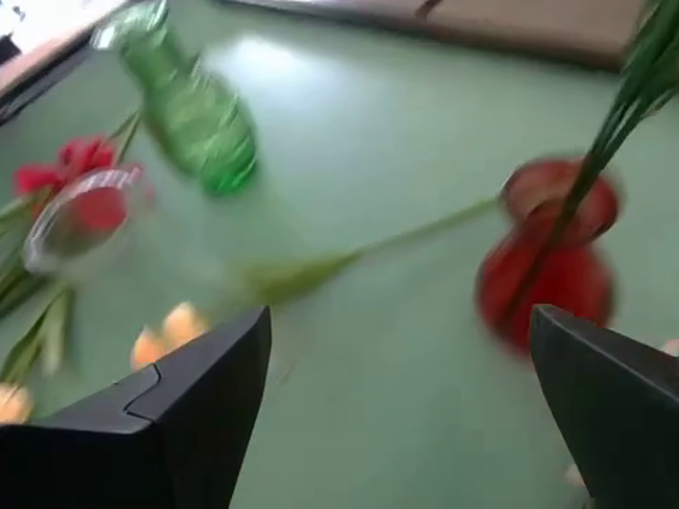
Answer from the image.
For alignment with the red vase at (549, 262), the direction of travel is right.
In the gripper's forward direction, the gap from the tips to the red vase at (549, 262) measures 3.2 in.
